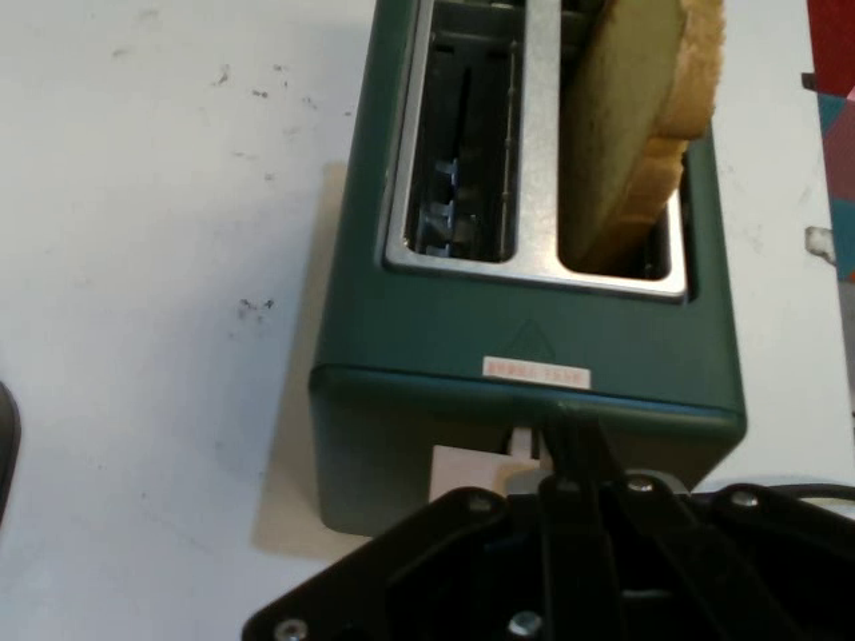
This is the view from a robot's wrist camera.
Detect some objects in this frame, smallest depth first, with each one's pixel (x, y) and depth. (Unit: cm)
- green toaster: [454, 317], 23.0 cm
- bread slice: [643, 87], 25.2 cm

